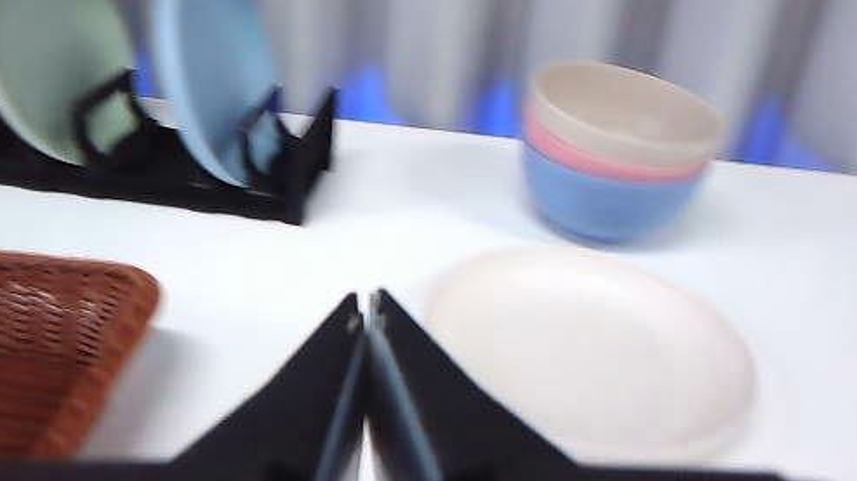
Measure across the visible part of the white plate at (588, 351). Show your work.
Physical span ≈ 19.8 cm
Edge pixels: (437, 278), (742, 430)
Apparent span = √((742 - 437)² + (430 - 278)²) = 341 px
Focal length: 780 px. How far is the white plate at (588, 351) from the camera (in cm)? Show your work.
Distance = focal length × physical span / apparent span = 780 × 19.8 / 341 = 45.3 cm
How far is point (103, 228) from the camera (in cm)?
61.3
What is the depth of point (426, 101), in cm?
83.1
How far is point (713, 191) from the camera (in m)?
0.73
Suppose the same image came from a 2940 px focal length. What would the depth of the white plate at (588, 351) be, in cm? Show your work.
Distance = focal length × physical span / apparent span = 2940 × 19.8 / 341 = 170.7 cm
